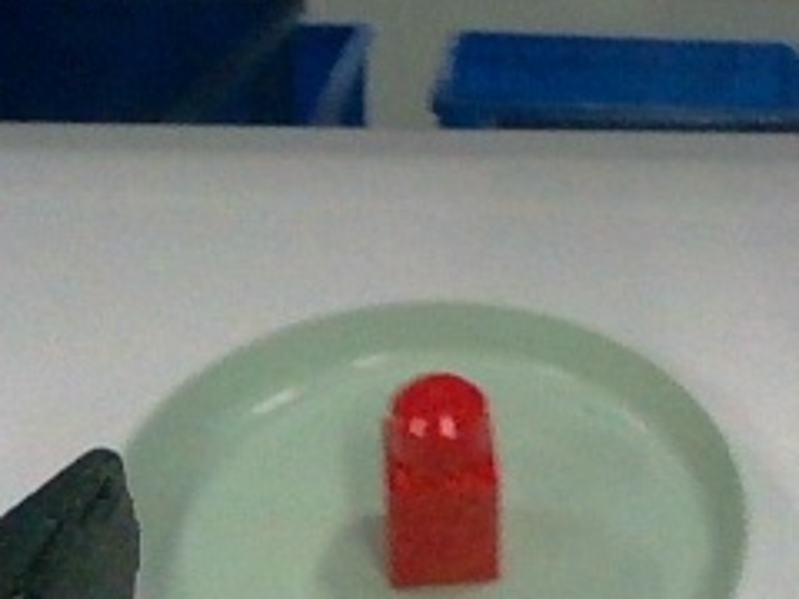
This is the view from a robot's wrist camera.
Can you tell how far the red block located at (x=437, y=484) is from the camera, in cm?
34.1 centimetres from the camera.
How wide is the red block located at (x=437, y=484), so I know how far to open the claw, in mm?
That'd be about 30 millimetres.
